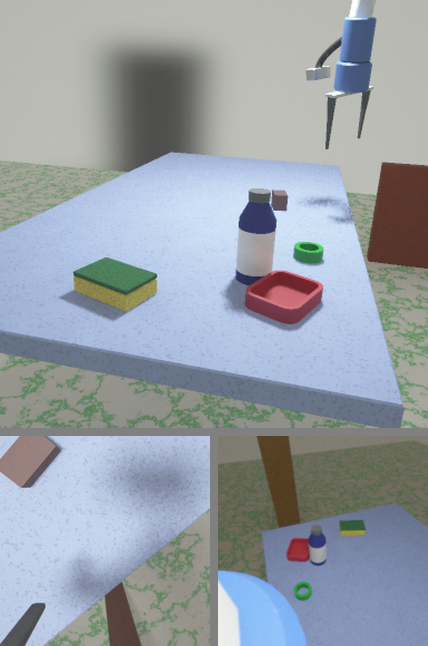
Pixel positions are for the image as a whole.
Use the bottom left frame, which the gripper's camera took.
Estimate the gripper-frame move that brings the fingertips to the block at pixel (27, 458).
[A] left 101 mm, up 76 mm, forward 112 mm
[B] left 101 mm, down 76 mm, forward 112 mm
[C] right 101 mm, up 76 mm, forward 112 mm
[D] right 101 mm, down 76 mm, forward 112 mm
[A] left 101 mm, up 76 mm, forward 112 mm
